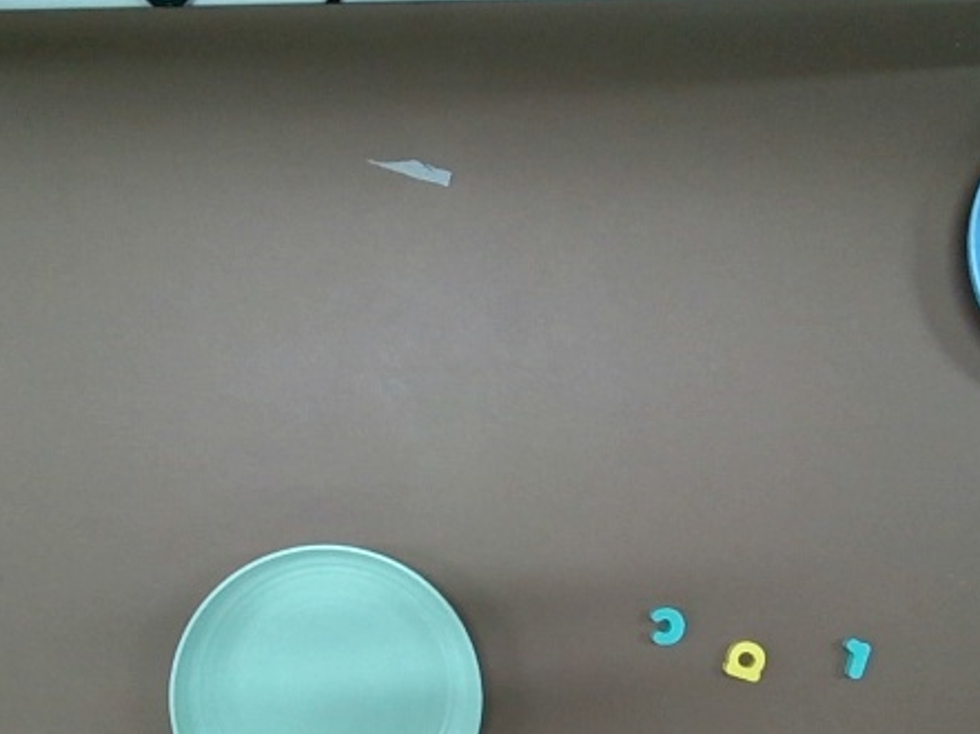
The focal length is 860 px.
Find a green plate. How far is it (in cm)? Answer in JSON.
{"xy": [327, 679], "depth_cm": 56.5}
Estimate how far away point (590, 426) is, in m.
0.566
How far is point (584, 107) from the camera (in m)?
0.558
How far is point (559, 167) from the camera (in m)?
0.559
